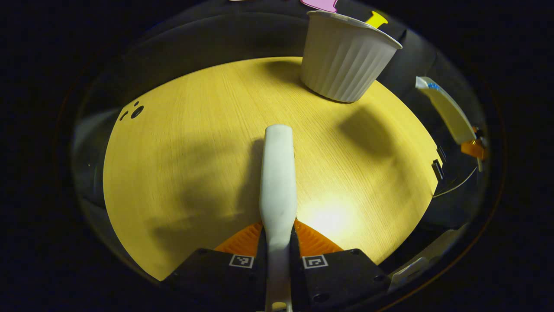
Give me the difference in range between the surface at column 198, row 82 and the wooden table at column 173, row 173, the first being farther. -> 99 mm
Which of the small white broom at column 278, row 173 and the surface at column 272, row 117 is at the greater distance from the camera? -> the surface at column 272, row 117
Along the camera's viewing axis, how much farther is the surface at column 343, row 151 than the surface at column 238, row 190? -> 38 mm
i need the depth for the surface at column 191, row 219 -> 136 mm
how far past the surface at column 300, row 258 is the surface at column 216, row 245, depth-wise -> 56 mm
